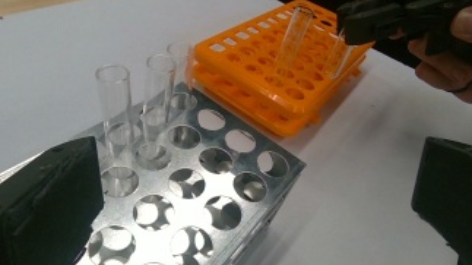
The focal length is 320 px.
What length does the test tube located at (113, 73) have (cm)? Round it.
5cm
